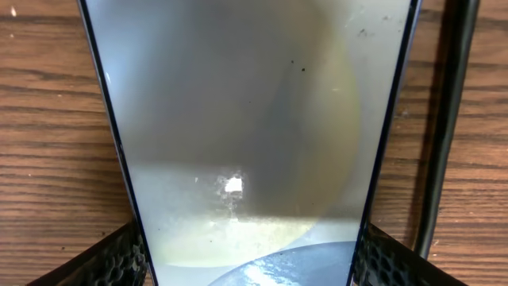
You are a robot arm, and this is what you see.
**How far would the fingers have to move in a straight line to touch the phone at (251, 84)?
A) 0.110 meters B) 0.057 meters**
B) 0.057 meters

